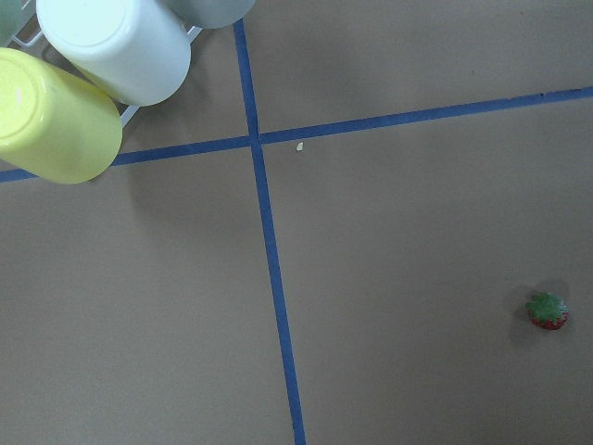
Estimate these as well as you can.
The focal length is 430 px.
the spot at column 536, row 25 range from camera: 39.2 centimetres
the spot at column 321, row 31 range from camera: 38.7 centimetres
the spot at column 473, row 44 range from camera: 39.0 centimetres
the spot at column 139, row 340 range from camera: 38.1 centimetres
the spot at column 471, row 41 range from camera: 39.0 centimetres
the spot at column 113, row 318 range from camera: 38.0 centimetres
